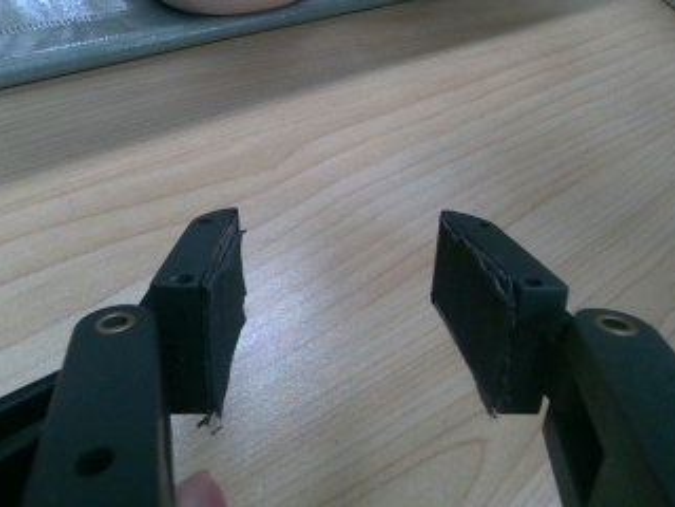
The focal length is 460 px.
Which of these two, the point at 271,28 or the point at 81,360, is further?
the point at 271,28

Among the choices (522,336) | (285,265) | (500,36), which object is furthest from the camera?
(500,36)

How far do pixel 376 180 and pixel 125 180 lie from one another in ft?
0.321

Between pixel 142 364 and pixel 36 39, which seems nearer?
pixel 142 364

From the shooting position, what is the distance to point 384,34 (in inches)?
9.80

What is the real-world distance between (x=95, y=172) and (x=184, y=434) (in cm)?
9.7

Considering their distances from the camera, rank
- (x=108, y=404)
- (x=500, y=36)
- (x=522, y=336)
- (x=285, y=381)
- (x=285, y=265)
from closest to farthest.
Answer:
(x=108, y=404)
(x=522, y=336)
(x=285, y=381)
(x=285, y=265)
(x=500, y=36)

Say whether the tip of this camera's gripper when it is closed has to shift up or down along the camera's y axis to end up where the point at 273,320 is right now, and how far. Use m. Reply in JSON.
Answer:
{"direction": "down", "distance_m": 0.020}

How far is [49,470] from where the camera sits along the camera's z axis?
4.8 centimetres

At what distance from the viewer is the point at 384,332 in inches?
6.18

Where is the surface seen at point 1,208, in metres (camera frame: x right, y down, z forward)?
(-0.110, -0.015, 0.143)

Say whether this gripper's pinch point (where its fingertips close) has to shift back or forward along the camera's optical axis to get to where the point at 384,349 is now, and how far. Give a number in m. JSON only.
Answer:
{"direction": "forward", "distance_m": 0.042}

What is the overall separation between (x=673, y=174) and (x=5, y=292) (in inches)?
12.02

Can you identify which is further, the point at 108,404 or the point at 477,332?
the point at 477,332

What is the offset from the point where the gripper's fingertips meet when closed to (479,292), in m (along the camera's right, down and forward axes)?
(0.024, 0.006, -0.021)

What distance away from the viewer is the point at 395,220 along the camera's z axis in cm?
18.4

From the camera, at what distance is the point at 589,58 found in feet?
0.960

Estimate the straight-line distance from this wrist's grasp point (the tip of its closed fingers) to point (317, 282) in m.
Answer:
0.050

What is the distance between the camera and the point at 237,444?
127 mm

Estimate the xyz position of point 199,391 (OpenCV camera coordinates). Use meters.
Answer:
(-0.025, 0.025, 0.081)

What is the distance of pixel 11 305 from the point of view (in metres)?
0.129

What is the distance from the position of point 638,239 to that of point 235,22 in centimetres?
21.1

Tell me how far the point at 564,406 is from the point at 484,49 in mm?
243

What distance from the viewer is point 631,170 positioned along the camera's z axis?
24.3 centimetres

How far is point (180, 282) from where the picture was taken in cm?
7.9

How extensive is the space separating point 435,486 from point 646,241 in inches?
6.17

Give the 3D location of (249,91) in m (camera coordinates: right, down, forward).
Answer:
(-0.039, -0.071, 0.200)
